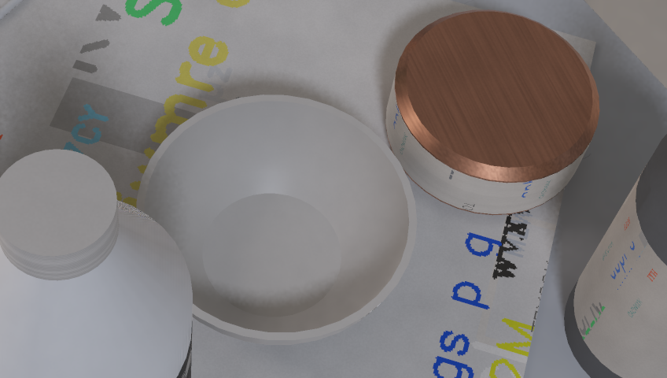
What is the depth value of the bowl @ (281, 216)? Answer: The bowl @ (281, 216) sits about 52.1cm away.
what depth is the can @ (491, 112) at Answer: 52.0cm, roughly.
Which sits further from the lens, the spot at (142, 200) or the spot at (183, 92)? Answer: The farther one is the spot at (183, 92).
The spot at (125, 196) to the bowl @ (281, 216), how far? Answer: They're about 6.4cm apart.
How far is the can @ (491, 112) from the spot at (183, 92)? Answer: Around 13.1cm, point to point.
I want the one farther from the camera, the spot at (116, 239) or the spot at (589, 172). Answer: Probably the spot at (589, 172).
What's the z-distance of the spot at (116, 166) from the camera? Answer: It's 53.0cm away.
